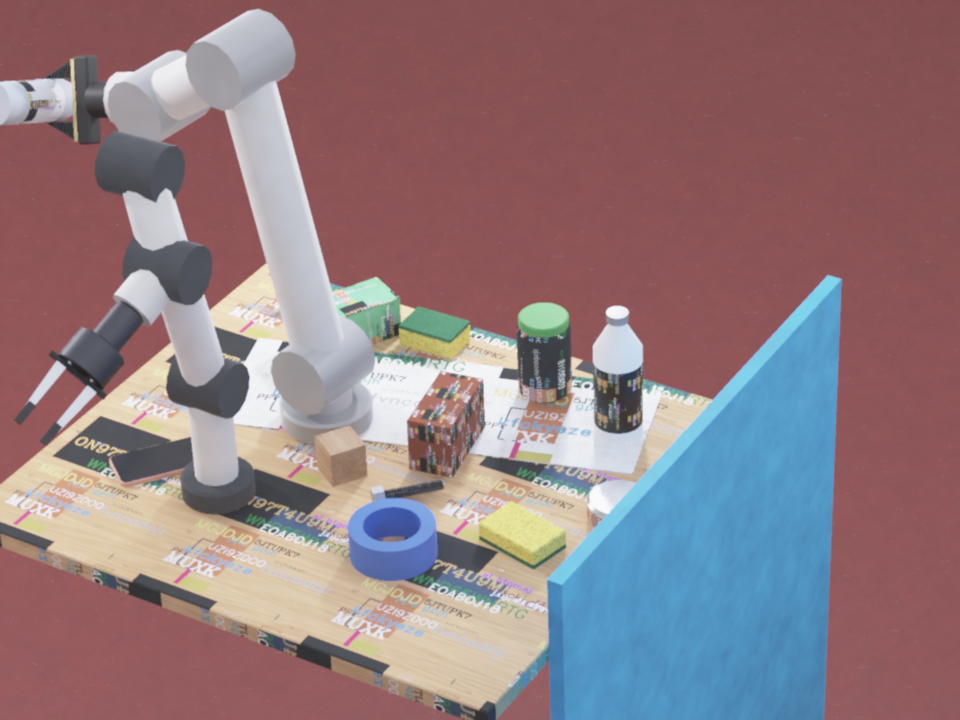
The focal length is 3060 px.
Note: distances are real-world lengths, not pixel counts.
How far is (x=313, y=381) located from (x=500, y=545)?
366 millimetres

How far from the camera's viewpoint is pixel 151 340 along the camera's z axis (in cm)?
591.3

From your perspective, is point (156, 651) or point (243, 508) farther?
point (156, 651)

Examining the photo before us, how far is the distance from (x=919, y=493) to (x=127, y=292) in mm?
2115

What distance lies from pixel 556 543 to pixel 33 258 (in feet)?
8.016

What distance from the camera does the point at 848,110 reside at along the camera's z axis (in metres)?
6.569

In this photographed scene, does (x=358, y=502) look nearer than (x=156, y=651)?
Yes

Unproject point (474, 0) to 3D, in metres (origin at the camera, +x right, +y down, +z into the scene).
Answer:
(-0.013, -0.827, 7.048)

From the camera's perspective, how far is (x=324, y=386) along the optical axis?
4152 mm

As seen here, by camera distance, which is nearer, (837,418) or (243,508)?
(243,508)

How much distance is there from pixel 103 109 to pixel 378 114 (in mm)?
2407

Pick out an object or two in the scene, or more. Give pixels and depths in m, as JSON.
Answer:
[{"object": "block", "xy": [341, 456], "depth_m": 4.122}]

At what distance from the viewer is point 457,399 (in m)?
4.156

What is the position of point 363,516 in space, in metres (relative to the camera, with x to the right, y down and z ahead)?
(-0.152, 0.205, 4.004)

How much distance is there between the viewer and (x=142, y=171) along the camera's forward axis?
3709 mm

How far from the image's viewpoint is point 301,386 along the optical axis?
418.1cm

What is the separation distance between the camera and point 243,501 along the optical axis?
4.101 meters

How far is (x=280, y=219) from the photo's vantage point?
4.082 metres
